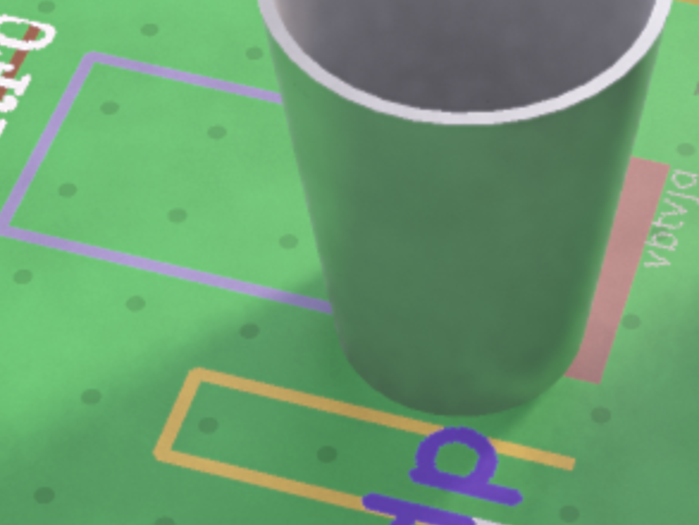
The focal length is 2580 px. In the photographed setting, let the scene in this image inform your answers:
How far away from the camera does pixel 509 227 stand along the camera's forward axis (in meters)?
0.526

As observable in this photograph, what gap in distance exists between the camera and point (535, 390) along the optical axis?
0.589 meters

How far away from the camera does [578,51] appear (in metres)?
0.569

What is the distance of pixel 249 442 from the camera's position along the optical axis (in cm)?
58.7
